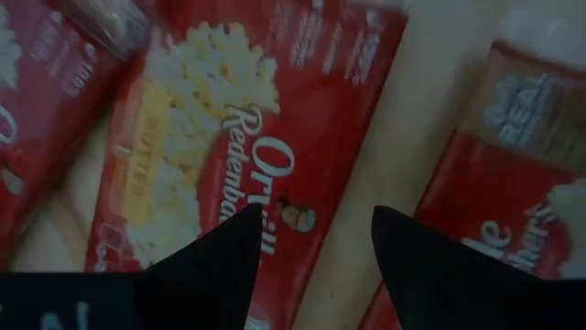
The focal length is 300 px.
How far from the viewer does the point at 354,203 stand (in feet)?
0.400

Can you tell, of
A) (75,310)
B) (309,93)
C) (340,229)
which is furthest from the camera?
(340,229)

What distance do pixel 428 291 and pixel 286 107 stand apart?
0.071 meters

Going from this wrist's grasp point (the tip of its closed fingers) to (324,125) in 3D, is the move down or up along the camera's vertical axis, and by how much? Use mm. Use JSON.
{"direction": "up", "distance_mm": 34}

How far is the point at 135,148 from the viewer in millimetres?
123

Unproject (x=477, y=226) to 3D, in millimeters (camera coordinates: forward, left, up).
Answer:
(99, -61, -20)

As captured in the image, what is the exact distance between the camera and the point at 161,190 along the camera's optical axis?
123 mm

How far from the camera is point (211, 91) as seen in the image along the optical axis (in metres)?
0.111

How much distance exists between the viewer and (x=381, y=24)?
96 mm

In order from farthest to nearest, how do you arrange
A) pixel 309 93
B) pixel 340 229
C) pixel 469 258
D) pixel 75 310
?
pixel 340 229, pixel 309 93, pixel 469 258, pixel 75 310

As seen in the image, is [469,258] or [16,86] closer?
[469,258]

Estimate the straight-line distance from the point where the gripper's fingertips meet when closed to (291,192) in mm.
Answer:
15

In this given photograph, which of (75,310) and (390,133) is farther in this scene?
(390,133)

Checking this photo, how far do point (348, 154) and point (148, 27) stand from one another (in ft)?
0.300

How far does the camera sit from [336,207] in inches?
4.45

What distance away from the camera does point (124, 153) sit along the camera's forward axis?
0.124m

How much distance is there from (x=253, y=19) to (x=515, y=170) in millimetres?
101

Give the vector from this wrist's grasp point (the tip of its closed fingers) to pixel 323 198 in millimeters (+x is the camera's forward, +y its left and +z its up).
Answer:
(1, -1, 8)

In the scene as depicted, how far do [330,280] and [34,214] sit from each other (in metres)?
0.147

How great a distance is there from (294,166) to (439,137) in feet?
0.183

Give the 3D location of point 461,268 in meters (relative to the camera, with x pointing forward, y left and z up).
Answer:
(0.062, -0.035, -0.021)

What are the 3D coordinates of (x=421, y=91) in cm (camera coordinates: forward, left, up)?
(11.0, -4.7, 2.9)

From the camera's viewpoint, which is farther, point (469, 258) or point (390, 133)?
point (390, 133)

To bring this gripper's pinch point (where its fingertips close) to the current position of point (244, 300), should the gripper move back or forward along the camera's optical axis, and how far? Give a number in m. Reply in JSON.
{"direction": "back", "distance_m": 0.028}

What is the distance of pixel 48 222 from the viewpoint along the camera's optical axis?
152 millimetres

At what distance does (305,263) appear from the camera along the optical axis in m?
0.117

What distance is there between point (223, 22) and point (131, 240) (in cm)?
10.0
